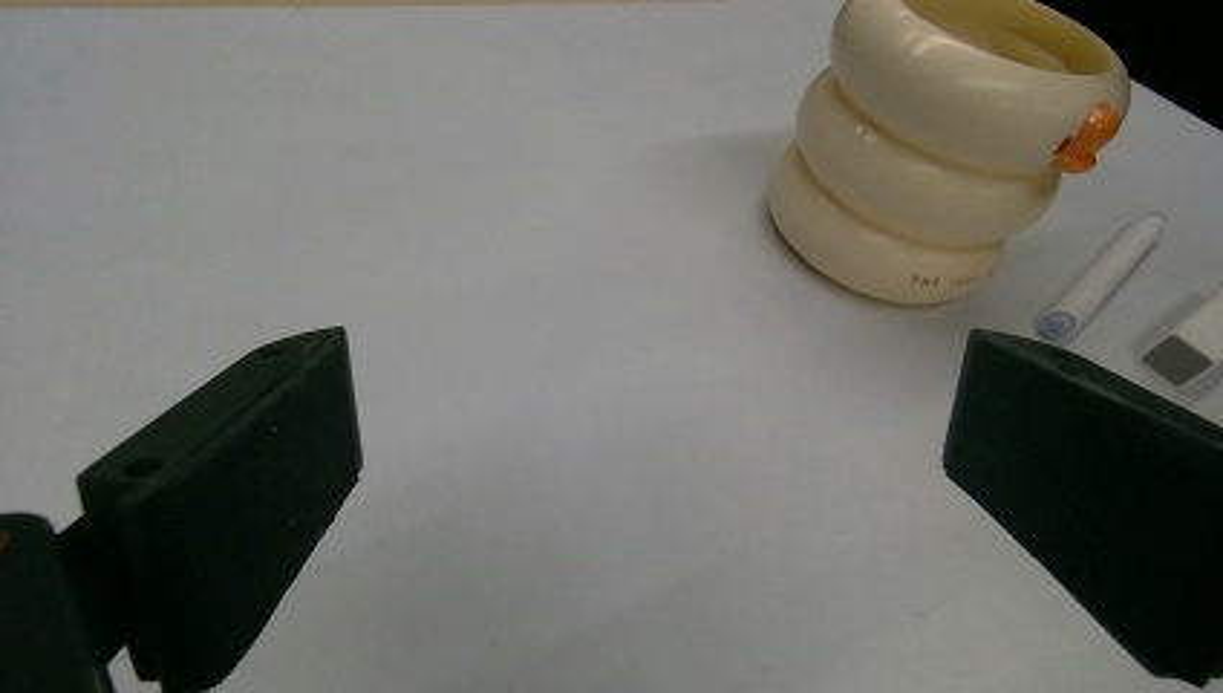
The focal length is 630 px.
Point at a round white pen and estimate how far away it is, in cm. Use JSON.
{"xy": [1062, 321], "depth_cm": 26.1}
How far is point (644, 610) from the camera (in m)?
0.162
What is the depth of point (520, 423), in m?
0.192
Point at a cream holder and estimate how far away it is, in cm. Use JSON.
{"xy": [964, 105], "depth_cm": 19.5}
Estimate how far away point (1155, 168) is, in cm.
39.9
